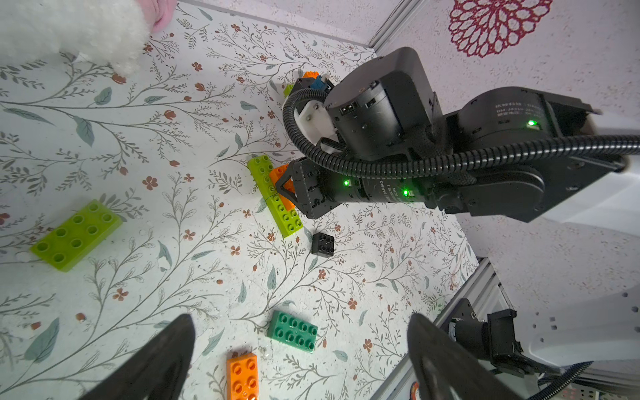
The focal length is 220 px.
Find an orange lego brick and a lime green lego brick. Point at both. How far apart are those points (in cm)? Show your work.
Orange lego brick: at (241, 365), depth ≈ 25.6 cm
Lime green lego brick: at (72, 240), depth ≈ 21.9 cm
Difference across the image ≈ 21.0 cm
Depth difference = 25.6 − 21.9 = 3.7 cm
Total distance = √(difference across the image² + depth difference²) = √(21.0² + 3.7²) = 21.3 cm
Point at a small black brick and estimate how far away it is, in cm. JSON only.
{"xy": [323, 240], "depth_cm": 37.0}
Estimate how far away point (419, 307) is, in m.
0.459
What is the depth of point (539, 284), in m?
0.601
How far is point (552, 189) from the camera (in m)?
0.142
